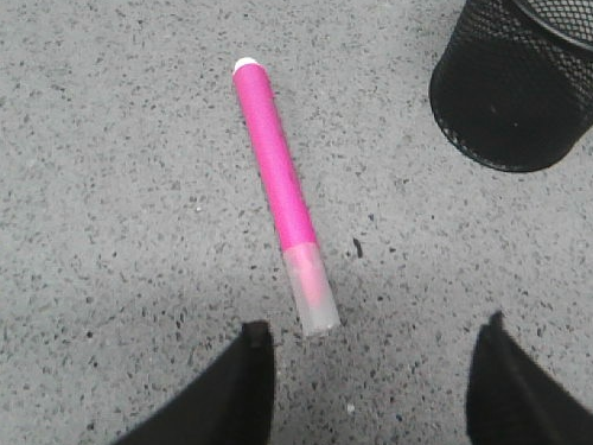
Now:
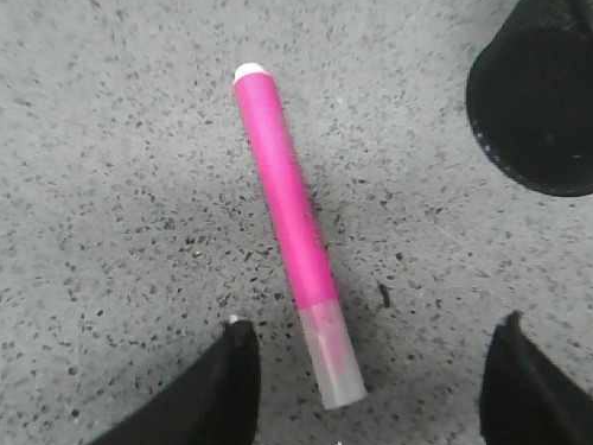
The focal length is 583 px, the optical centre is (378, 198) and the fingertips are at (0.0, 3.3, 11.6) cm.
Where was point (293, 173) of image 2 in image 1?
[282, 145]
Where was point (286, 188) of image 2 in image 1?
[275, 156]
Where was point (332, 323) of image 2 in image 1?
[312, 262]
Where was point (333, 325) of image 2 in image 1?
[313, 264]
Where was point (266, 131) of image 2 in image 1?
[259, 111]
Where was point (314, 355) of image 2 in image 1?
[296, 289]
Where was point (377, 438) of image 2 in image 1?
[350, 364]
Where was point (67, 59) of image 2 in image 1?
[96, 56]
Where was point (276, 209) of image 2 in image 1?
[267, 174]
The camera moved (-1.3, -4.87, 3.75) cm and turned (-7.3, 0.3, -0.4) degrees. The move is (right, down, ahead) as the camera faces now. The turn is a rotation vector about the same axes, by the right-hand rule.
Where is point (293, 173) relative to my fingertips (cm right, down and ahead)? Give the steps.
Same point in image 1: (282, 145)
Lens distortion: small
With the camera's turn undone = (282, 145) rotated by (7.3, -0.3, 0.4) degrees = (278, 68)
Disparity in y = 68 − 173 = -105 px
Pixels from centre = 68 − 198 = -130 px
Depth = (focal length × move down − pixels from centre × move ahead) / disparity = (583 × (-4.87) − (-130) × 3.75) / (-105) = (-2839.21 − (-487.5)) / (-105) = -2351.71 / (-105) = 22.4 cm
Right of the camera = (x − centre x) × depth / focal length = (293 − 378) × 22.4 / 583 = -3.3 cm
Down from the camera = (y − centre y) × depth / focal length = (173 − 198) × 22.4 / 583 = -1.0 cm
From the fingertips = (right, down, depth) − fingertips = (-3.3, -1.0, 22.4) − (0.0, 3.3, 11.6) = (-3.3, -4.3, 10.8) cm
If I closed now, would that point be between the fingertips? no
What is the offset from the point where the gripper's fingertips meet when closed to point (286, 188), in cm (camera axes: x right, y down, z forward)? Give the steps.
Same point in image 1: (275, 156)
Lens distortion: small
With the camera's turn undone = (275, 156) rotated by (7.3, -0.3, 0.4) degrees = (271, 79)
Disparity in y = 79 − 188 = -109 px
Pixels from centre = 79 − 198 = -119 px
Depth = (focal length × move down − pixels from centre × move ahead) / disparity = (583 × (-4.87) − (-119) × 3.75) / (-109) = (-2839.21 − (-446.25)) / (-109) = -2392.96 / (-109) = 22.0 cm
Right of the camera = (x − centre x) × depth / focal length = (286 − 378) × 22.0 / 583 = -3.5 cm
Down from the camera = (y − centre y) × depth / focal length = (188 − 198) × 22.0 / 583 = -0.4 cm
From the fingertips = (right, down, depth) − fingertips = (-3.5, -0.4, 22.0) − (0.0, 3.3, 11.6) = (-3.5, -3.7, 10.4) cm
If I closed now, would that point be between the fingertips? no
